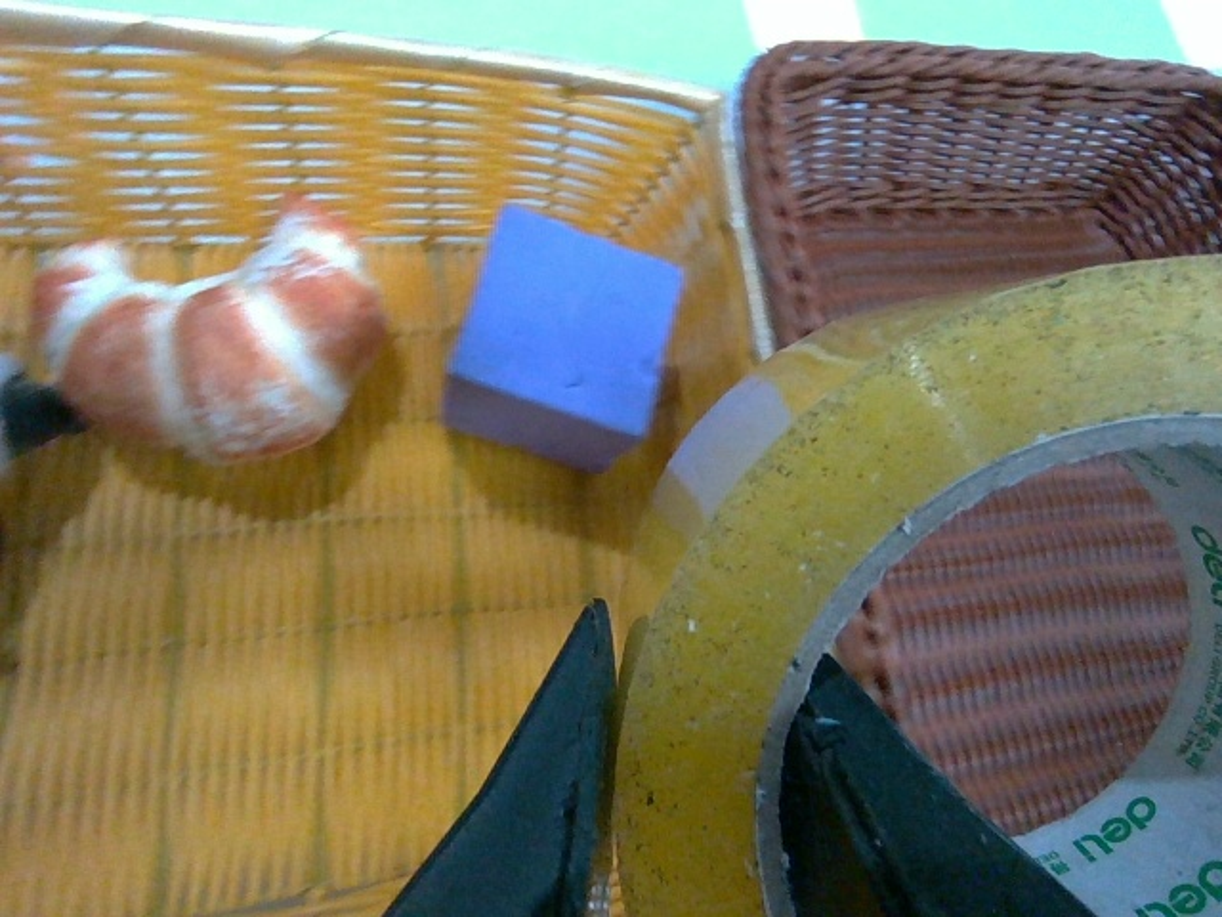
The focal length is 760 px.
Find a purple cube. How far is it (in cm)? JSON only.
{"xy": [564, 333], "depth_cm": 22.6}
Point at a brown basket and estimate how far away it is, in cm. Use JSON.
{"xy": [953, 134], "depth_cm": 31.9}
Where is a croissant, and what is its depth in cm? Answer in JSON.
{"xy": [201, 352], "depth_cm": 21.0}
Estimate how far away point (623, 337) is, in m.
0.231
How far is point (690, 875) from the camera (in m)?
0.080
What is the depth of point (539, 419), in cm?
23.1
